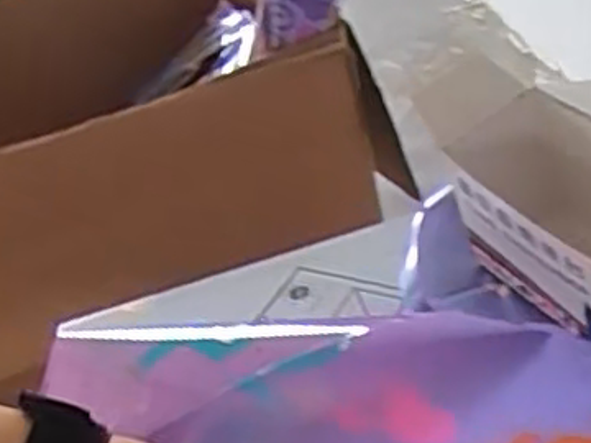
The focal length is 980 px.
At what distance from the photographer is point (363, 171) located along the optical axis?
47.11 inches

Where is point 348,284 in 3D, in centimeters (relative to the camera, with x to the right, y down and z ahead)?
(3.8, 4.4, 68.9)

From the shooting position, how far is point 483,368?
1.761ft

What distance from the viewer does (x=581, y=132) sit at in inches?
23.19

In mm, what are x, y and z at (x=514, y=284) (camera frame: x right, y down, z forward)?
(141, 41, 623)

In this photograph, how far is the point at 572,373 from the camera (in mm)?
514

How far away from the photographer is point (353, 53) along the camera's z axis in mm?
1180

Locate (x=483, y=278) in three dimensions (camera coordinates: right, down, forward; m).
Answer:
(0.125, 0.038, 0.648)

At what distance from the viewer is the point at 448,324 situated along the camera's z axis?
0.537m

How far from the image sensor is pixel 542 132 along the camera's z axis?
62.0 cm

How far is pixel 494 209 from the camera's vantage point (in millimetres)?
565

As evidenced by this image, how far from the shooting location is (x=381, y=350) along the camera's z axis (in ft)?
1.833
